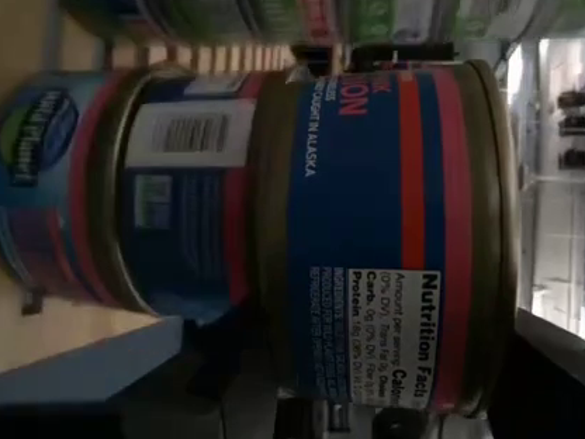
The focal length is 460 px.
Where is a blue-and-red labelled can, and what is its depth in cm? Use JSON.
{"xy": [184, 186], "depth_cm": 11.0}
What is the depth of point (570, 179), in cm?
401.1
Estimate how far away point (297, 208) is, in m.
0.08
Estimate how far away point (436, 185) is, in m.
0.08
